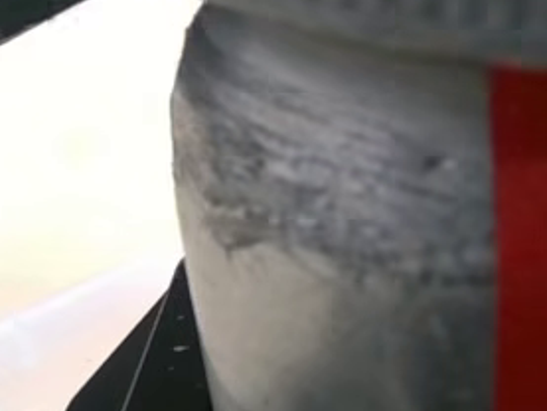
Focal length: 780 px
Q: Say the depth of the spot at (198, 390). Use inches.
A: 2.6 inches
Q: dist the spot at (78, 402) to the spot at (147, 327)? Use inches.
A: 0.4 inches
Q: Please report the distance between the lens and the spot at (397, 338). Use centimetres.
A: 5.8 centimetres
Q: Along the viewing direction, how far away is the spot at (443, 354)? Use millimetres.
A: 58 millimetres
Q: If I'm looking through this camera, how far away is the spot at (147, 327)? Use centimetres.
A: 7.5 centimetres
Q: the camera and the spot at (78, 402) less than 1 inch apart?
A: No
